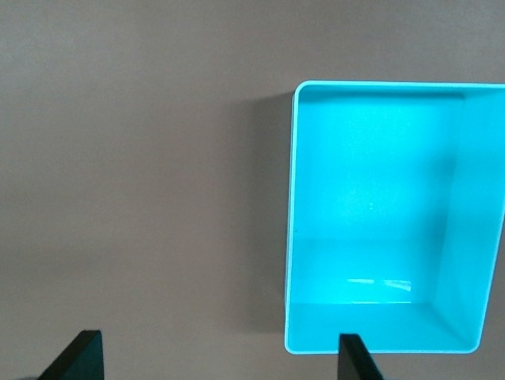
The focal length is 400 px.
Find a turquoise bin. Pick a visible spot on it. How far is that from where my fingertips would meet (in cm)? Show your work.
Where the fingertips would meet: pixel (224, 341), depth ≈ 16.4 cm
Turquoise bin: pixel (401, 167), depth ≈ 52.8 cm
Ahead = object depth - fingertip depth = 52.8 - 16.4 = 36.4 cm
Right of the fingertips ≈ 20.9 cm
Down from the fingertips ≈ -9.7 cm
Distance = √(ahead² + right² + down²) = √(36.4² + 20.9² + (-9.7)²) = 43.1 cm
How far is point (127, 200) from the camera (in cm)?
53.6
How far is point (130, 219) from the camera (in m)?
0.543
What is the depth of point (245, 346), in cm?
59.9
